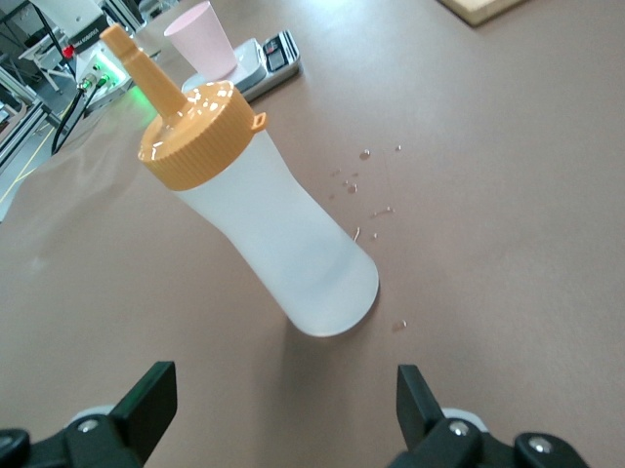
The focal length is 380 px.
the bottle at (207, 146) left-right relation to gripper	Left.
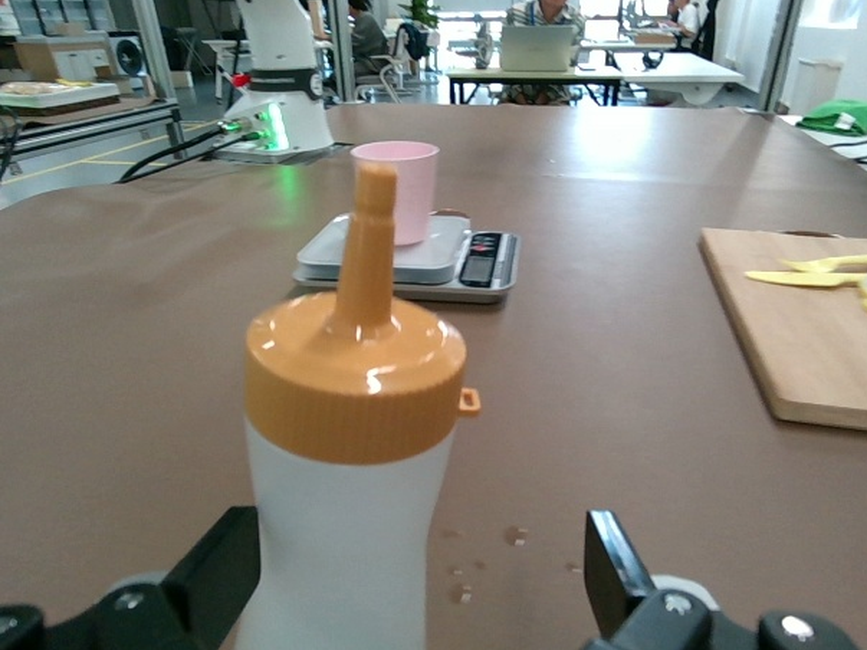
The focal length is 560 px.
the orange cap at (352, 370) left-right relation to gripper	Left.
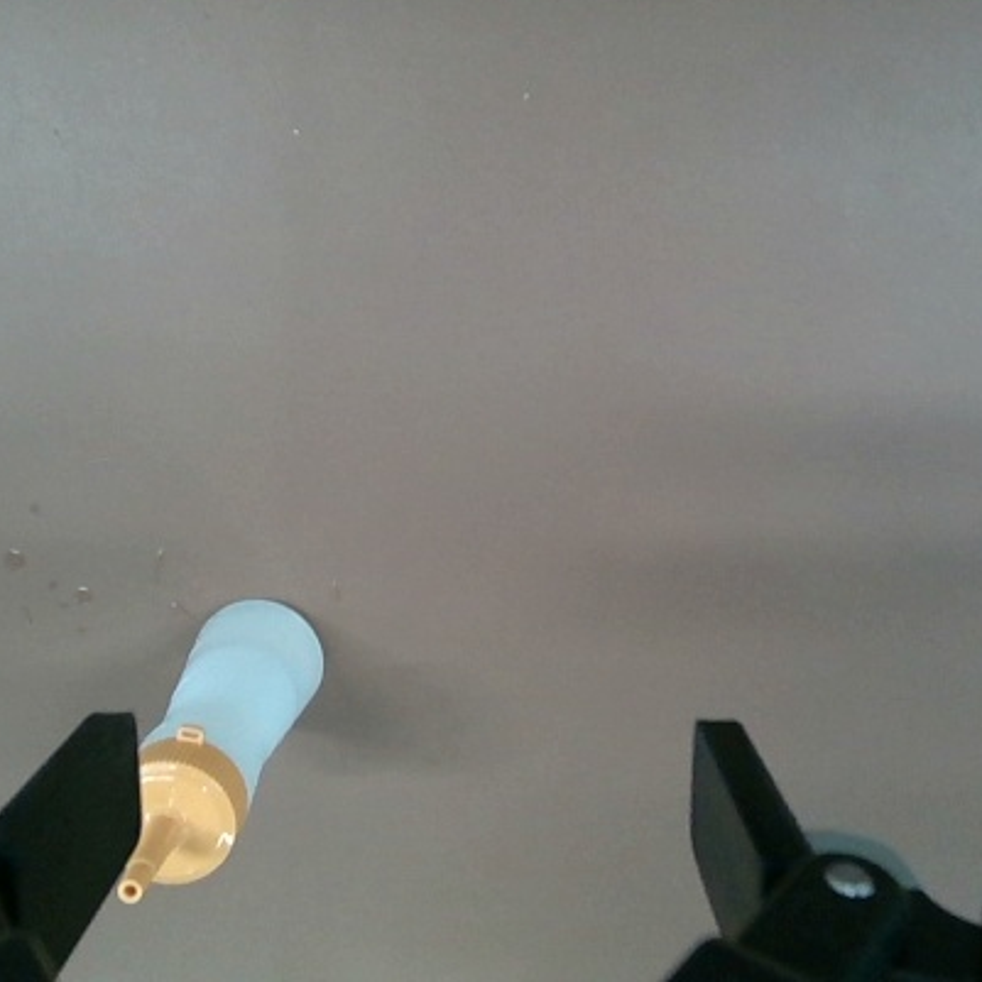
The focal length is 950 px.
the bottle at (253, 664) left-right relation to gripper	Left.
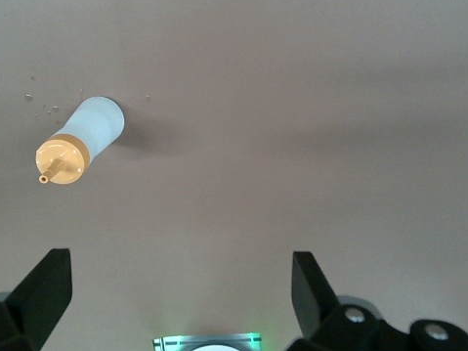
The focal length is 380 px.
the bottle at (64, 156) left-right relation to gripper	Left.
